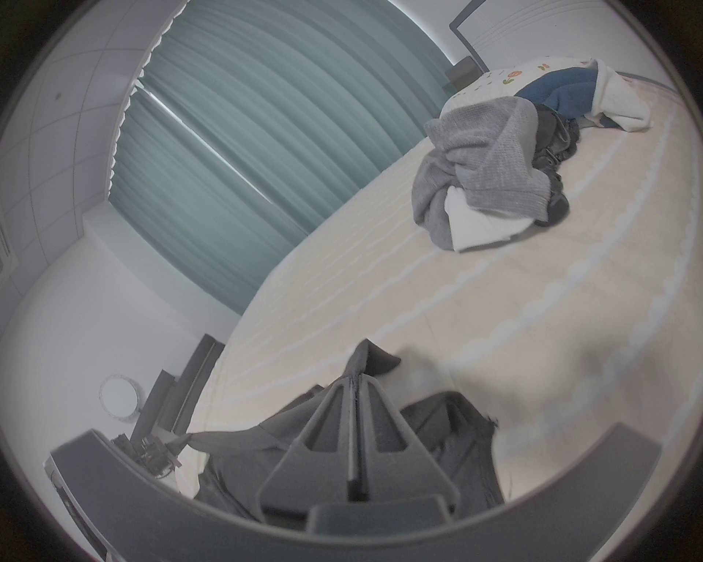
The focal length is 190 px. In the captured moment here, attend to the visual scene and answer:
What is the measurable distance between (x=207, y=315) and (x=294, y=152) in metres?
2.18

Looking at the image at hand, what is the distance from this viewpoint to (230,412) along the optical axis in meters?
0.38

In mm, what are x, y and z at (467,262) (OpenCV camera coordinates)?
(136, -22, 200)

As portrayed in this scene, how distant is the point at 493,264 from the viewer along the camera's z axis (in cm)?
17.2

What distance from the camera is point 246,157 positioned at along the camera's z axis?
116.9 cm

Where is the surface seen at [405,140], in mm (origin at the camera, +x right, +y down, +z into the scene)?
(363, -928, 1055)

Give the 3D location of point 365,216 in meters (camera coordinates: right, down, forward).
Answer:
(0.049, -0.208, 0.601)

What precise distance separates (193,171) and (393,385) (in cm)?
204.6

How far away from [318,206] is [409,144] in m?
0.79

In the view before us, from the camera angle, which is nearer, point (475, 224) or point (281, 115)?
point (475, 224)

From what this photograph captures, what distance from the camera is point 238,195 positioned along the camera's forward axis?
1.36m

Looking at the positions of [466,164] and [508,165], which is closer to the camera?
[508,165]

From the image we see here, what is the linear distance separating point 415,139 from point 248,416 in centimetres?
155.9

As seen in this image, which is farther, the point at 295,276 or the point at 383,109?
the point at 383,109

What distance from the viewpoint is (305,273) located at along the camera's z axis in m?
0.67

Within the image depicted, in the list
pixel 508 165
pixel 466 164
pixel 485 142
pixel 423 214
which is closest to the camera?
pixel 508 165

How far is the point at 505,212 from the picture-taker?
152 millimetres

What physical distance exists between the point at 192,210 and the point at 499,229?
220.1 cm

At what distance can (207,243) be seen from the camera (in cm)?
166.8

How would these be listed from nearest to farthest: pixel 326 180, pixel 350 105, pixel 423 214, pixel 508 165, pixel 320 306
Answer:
pixel 508 165, pixel 423 214, pixel 320 306, pixel 350 105, pixel 326 180

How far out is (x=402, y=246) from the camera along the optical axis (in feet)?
1.06

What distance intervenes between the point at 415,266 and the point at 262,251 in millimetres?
1721

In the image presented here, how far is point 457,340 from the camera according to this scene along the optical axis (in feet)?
0.51
